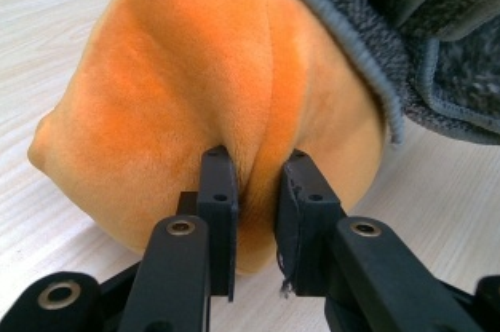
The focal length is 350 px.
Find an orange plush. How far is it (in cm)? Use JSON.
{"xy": [214, 67], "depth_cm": 11.1}
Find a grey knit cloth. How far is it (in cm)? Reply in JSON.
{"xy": [446, 32], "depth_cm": 12.5}
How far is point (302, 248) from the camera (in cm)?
7.9
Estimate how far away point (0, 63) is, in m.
0.247
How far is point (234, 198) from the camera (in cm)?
7.9
